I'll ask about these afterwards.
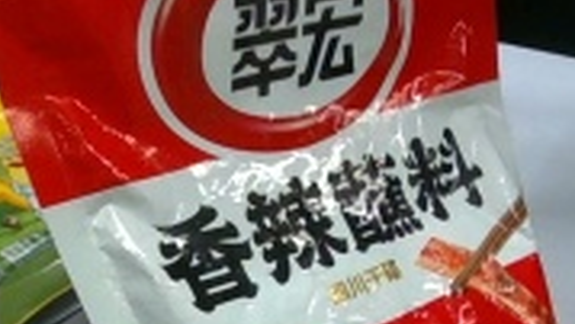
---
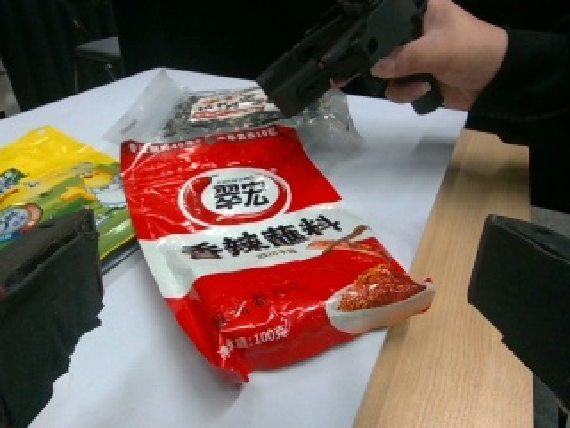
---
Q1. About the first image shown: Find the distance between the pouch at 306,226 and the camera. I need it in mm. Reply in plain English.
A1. Close to 191mm.

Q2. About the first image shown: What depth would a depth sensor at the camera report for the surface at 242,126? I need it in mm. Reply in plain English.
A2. That's 190mm.

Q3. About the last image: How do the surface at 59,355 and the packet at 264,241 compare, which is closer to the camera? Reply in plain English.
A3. It looks like the surface at 59,355 is nearer.

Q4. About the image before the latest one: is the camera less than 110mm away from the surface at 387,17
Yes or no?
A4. No

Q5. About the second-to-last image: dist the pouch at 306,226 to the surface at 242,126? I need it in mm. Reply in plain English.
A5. 32mm or so.

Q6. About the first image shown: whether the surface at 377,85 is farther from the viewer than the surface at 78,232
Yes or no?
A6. Yes

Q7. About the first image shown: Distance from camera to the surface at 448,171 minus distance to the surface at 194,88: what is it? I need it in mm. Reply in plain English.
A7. About 36mm further away.

